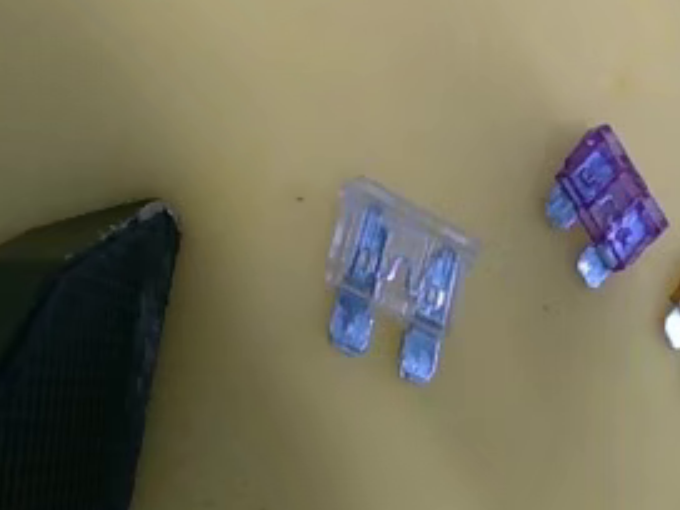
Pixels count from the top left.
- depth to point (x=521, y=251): 12.7 cm
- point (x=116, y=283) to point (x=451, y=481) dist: 4.9 cm
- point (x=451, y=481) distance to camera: 11.2 cm
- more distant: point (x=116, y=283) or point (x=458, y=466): Point (x=458, y=466)
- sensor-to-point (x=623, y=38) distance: 15.4 cm
